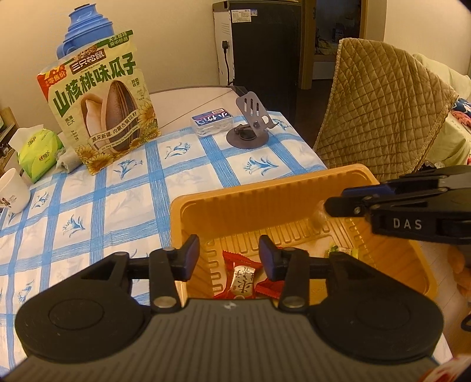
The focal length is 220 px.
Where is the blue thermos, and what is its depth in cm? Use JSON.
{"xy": [85, 29], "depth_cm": 29.9}
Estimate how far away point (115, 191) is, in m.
0.368
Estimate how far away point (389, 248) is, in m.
0.220
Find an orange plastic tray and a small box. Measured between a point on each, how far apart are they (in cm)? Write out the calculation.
Orange plastic tray: at (294, 188), depth: about 27.0 cm
Small box: at (212, 122), depth: about 44.8 cm
Difference across the image: about 18.1 cm
Depth difference = 44.8 - 27.0 = 17.8 cm
Straight-line distance = sqrt(difference across the image^2 + depth difference^2) = sqrt(18.1^2 + 17.8^2) = 25.4 cm
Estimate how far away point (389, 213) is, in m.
0.111
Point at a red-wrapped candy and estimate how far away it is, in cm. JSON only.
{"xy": [241, 279], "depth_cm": 22.0}
